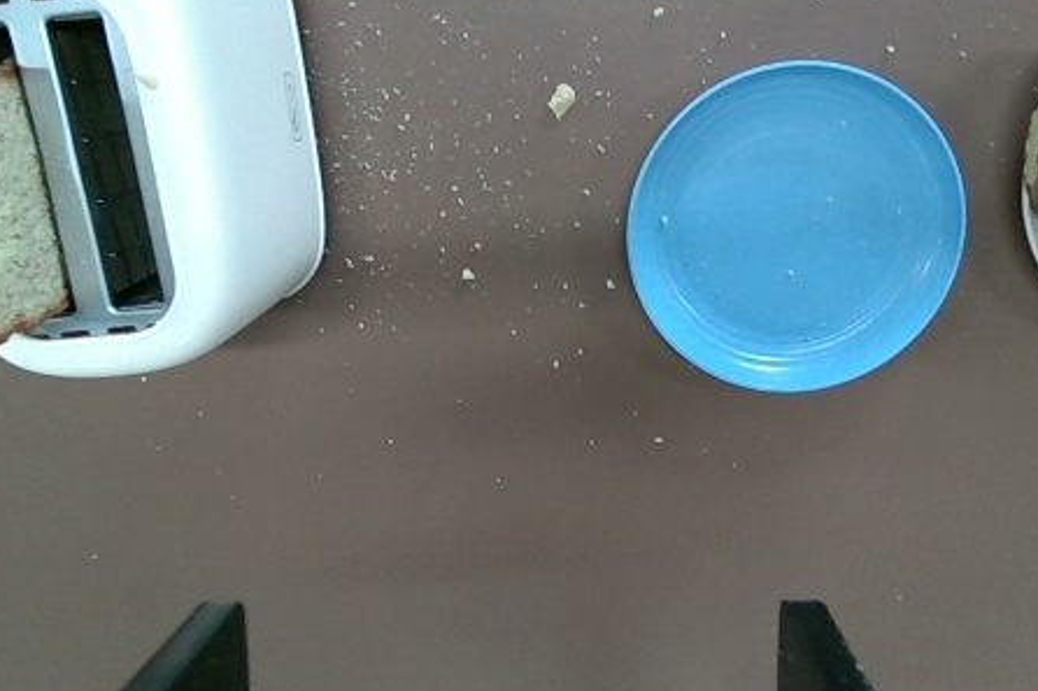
Laying a cloth over one half of the frame, left or right, which half leaves the blue plate at <794, 212> uncovered?
left

Should the camera pan left to bring the blue plate at <794, 212> to the centre of the shot?
no

